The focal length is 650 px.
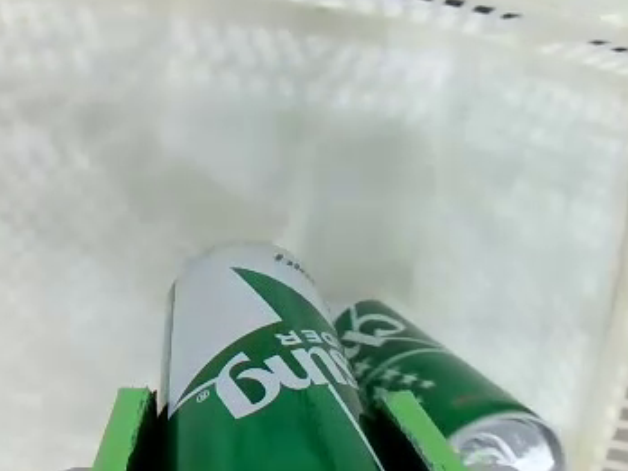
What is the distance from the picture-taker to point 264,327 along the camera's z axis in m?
0.15

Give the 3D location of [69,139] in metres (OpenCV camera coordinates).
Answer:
(-0.098, -0.039, 0.248)

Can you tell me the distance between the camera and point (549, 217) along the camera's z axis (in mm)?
302

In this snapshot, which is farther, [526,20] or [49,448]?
[49,448]

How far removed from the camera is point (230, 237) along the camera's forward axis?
27.0 cm

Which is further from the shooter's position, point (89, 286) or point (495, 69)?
point (495, 69)

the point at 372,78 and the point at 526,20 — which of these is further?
the point at 372,78

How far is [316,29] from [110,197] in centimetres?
10.9

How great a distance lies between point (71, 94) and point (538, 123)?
0.680 feet

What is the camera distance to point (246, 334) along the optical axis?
0.494 ft

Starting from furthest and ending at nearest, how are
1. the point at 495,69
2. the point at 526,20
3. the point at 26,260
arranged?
the point at 495,69 > the point at 26,260 > the point at 526,20

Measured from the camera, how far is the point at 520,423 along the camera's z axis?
0.548ft

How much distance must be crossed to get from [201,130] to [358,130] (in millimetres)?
66

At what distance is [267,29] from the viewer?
25.7 centimetres

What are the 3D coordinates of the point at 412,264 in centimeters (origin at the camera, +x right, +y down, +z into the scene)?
(4.4, 1.3, 29.0)

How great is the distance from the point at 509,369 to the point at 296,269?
166 mm

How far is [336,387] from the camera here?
138 mm

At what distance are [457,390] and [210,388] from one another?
0.08 metres

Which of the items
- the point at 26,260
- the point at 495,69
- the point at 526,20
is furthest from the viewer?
the point at 495,69

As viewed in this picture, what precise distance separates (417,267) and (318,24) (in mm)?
115

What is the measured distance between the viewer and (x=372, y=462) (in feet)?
0.40

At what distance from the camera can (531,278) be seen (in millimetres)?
305

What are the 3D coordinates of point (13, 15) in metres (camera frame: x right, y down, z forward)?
(-0.119, -0.089, 0.233)
